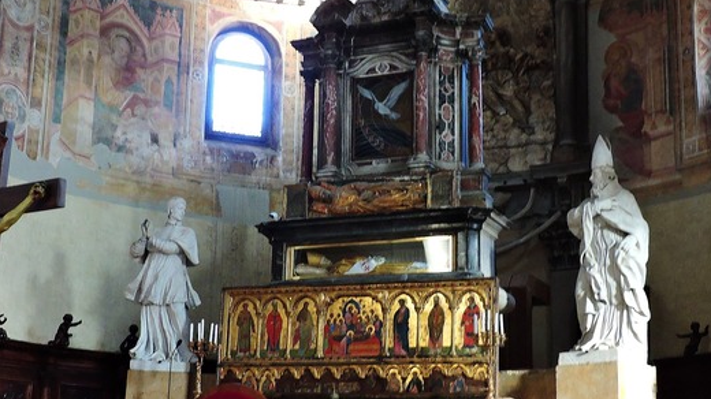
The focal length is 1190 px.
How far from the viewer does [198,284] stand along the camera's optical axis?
50.3 ft

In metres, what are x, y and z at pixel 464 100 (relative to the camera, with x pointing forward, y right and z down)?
(13.23, 1.21, -1.10)

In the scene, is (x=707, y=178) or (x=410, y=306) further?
(x=707, y=178)

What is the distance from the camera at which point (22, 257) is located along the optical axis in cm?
1364

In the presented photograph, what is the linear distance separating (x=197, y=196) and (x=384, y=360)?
16.2 feet

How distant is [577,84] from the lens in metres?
15.2

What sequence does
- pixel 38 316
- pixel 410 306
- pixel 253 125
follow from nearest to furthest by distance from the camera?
pixel 410 306
pixel 38 316
pixel 253 125

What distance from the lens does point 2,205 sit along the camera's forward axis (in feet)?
26.1

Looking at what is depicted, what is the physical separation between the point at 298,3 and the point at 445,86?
4.19 m

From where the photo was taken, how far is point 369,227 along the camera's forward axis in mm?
12429

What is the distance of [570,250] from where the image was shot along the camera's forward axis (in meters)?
14.6

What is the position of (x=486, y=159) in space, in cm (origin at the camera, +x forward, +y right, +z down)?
(1551, 171, -53)

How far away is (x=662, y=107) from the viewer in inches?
575

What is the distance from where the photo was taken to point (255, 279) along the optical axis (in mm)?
15643

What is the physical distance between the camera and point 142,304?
12738 millimetres

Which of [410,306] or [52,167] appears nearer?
[410,306]

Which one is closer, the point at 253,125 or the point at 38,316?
the point at 38,316

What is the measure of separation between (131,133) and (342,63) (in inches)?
127

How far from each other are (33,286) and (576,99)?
7048 mm

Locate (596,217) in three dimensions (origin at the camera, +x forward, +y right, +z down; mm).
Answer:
(11161, 2270, 174)

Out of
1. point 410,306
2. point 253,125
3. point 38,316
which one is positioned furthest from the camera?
point 253,125

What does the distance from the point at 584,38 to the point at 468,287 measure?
5313 mm

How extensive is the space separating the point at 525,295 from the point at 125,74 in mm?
5836
